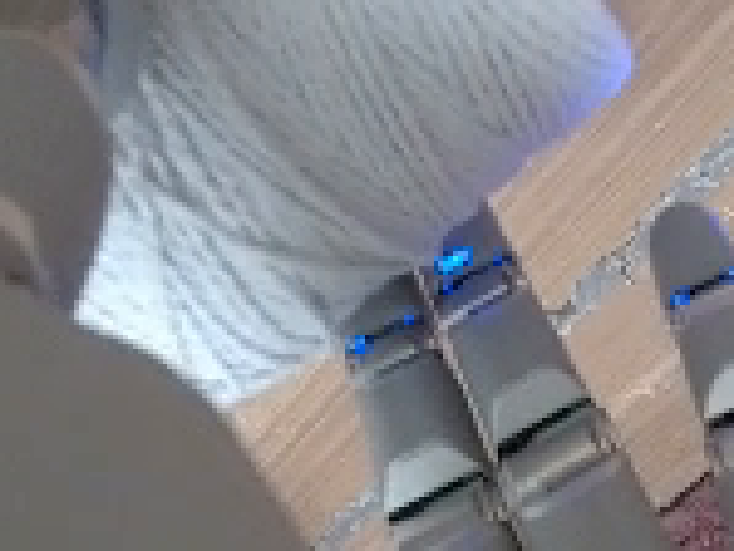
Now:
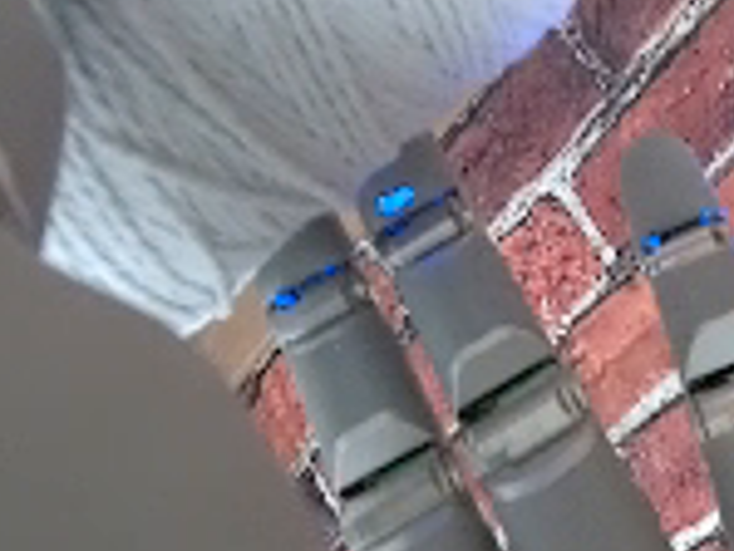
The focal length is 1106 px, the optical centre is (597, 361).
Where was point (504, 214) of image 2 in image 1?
out of view
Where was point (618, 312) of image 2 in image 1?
out of view
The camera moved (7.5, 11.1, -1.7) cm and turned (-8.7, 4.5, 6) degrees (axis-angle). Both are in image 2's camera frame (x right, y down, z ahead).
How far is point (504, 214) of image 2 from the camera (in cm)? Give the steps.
Match in image 1: out of view, so can't triangulate
Depth by eye ≈ 66.5 cm
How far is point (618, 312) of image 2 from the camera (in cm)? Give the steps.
Match in image 1: out of view, so can't triangulate
Depth by eye ≈ 63.6 cm
